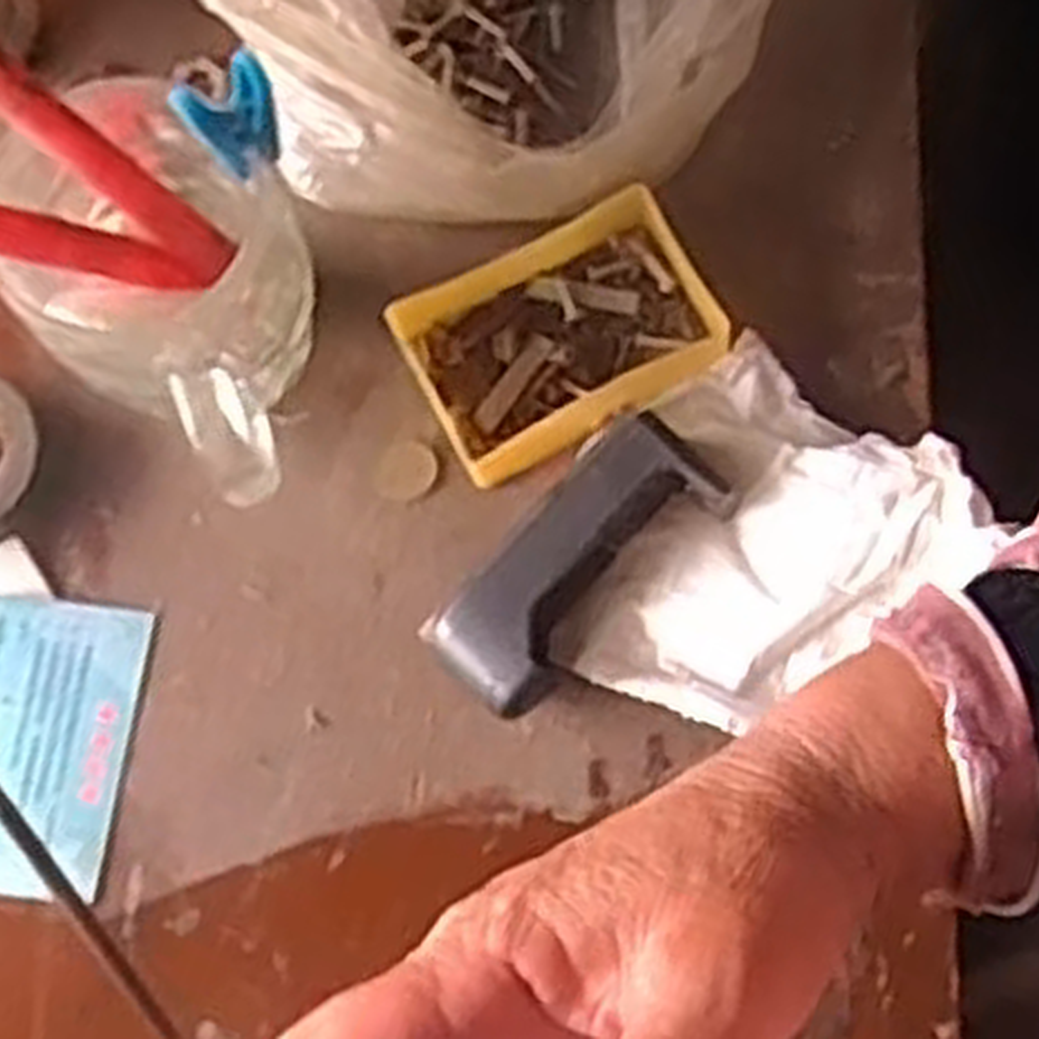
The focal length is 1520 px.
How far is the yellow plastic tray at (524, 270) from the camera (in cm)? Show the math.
Edge pixels: (429, 409), (696, 267)
Actual span ≈ 9.7 cm
Span in the image = √((696 − 429)² + (409 − 267)²) = 302 px
Distance from the camera = focal length × actual span ÷ span in the image = 1520 × 9.7 ÷ 302 = 48.8 cm
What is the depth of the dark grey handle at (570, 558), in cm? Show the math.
Edge pixels: (684, 442), (466, 684)
Actual span ≈ 9.9 cm
Span in the image = √((684 − 466)² + (684 − 442)²) = 326 px
Distance from the camera = focal length × actual span ÷ span in the image = 1520 × 9.9 ÷ 326 = 46.2 cm
